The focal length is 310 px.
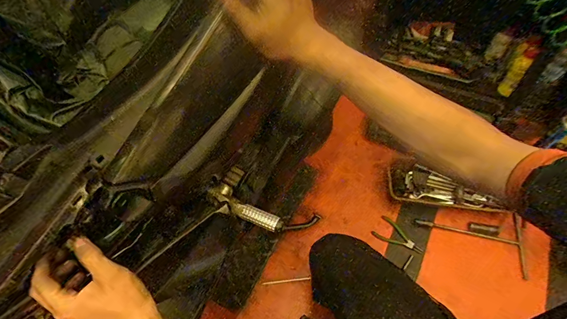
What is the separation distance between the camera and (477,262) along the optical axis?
2.841 feet

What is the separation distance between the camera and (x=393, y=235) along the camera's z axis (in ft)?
2.954

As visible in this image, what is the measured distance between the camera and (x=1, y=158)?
34.9 cm

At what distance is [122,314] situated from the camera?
32.9cm

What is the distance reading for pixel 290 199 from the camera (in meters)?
0.922

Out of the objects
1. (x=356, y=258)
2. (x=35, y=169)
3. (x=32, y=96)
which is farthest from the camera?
(x=356, y=258)

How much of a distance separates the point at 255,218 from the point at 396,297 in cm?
30.9

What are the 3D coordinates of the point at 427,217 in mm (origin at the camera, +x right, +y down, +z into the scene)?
(422, 170, 920)

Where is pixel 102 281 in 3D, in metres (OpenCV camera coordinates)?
(-0.189, 0.128, 0.330)

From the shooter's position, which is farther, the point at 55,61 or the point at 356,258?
the point at 356,258

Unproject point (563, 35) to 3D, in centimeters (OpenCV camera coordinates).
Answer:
(27.2, -12.0, 30.5)

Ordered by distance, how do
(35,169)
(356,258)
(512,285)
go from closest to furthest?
(35,169), (356,258), (512,285)

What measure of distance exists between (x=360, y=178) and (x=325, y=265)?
33.5 centimetres

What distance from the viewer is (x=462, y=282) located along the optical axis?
860 mm

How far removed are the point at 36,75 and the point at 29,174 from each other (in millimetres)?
233

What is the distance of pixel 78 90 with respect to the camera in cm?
51.4

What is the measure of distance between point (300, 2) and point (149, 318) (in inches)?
15.02

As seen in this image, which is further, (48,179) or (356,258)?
(356,258)

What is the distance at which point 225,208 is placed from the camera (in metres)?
0.507

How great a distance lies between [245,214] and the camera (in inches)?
20.37

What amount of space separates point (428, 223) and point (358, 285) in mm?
402

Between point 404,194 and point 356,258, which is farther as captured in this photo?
point 404,194

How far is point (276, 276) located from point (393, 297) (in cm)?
36.9
